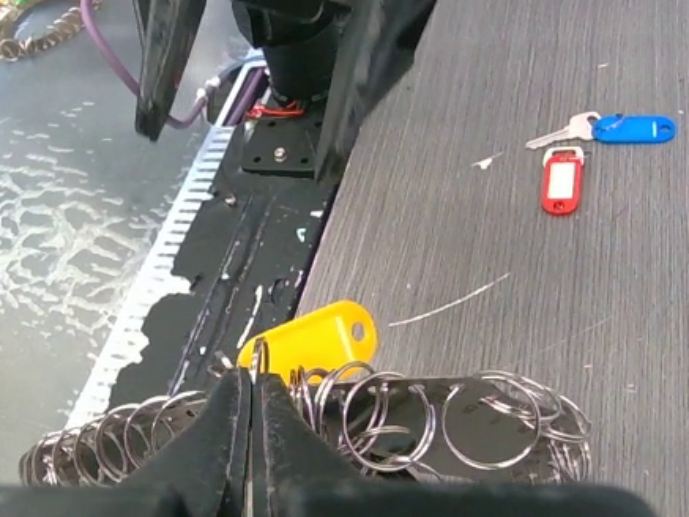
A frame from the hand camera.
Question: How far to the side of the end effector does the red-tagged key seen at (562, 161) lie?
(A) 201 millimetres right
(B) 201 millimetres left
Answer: (A)

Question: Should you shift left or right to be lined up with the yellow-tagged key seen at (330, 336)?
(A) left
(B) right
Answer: (B)

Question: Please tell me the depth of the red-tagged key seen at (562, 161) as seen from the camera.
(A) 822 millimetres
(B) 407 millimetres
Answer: (B)

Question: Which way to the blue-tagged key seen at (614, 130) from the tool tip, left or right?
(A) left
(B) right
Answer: (B)

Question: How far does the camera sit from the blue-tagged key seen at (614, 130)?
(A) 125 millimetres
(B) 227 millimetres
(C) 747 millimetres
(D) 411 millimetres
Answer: (D)

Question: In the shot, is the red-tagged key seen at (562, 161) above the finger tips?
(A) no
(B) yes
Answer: (B)

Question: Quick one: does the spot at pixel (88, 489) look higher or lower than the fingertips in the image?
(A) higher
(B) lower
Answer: (B)

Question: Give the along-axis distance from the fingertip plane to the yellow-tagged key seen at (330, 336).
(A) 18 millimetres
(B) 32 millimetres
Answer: (A)

